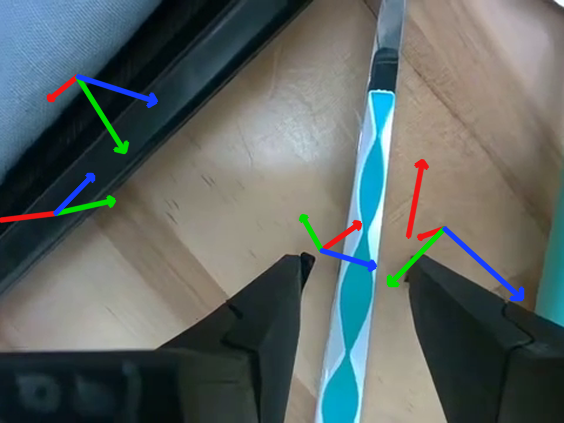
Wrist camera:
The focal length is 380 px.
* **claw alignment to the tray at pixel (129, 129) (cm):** left: 5.9 and up: 4.1
